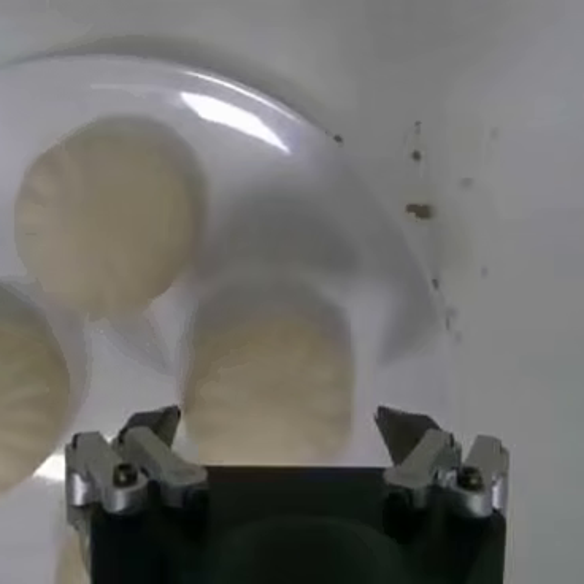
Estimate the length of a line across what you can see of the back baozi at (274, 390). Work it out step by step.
Physical span: about 7.9 cm
Endpoints: (184, 390), (351, 390)
Apparent span = 351 - 184 = 167 px
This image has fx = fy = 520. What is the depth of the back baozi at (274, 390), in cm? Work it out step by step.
Depth = focal length * physical span / apparent span = 520 * 7.9 / 167 = 24.6 cm
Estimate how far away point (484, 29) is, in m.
0.279
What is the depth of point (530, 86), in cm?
28.2
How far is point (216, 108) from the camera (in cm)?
22.9
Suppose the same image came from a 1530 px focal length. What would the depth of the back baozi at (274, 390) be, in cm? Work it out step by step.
Depth = focal length * physical span / apparent span = 1530 * 7.9 / 167 = 72.4 cm
